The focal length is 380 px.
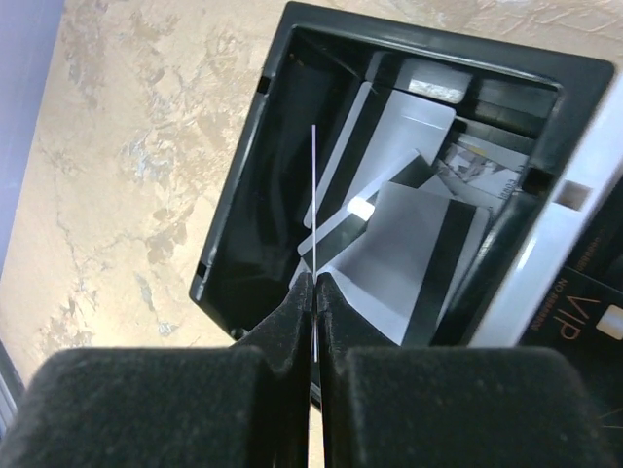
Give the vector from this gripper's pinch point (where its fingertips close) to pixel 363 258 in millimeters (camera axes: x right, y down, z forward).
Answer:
(25, -6, 49)

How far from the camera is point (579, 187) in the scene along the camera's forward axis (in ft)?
0.327

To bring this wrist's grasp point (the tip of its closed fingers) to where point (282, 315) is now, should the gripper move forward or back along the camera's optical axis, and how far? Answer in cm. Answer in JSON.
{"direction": "back", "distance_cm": 5.0}

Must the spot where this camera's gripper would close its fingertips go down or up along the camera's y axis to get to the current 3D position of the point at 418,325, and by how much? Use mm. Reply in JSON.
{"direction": "down", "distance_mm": 25}

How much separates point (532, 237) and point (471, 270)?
2.0 centimetres

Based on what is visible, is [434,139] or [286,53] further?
[434,139]

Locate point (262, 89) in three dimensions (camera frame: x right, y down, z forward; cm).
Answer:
(-2.3, -6.3, 15.9)

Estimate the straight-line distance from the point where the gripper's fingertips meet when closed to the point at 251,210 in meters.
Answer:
0.054

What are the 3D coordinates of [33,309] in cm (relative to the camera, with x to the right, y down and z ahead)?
(-35.3, 8.7, 46.8)

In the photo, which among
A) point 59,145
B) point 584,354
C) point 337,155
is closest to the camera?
point 584,354

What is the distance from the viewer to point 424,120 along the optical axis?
7.24 inches

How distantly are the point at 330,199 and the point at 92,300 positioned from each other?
0.309 meters

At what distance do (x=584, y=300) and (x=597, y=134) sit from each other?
0.078 m

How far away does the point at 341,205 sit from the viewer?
207mm

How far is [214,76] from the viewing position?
0.289 metres

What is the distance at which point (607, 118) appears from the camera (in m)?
0.097

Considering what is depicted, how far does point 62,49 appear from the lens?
41.9cm

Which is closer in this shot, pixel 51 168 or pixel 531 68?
pixel 531 68

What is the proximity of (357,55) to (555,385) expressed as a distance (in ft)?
0.501

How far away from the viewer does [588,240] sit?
15.3 cm

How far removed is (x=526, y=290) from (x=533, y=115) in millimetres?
72

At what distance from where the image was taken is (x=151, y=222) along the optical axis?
0.333 m

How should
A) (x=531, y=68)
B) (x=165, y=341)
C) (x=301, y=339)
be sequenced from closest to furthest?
(x=301, y=339), (x=531, y=68), (x=165, y=341)

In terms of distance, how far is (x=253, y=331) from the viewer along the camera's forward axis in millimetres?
90

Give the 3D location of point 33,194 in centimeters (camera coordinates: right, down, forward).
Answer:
(-35.0, -5.5, 46.4)

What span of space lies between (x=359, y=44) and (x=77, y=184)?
38.0 cm

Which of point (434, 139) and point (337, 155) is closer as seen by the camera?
point (434, 139)
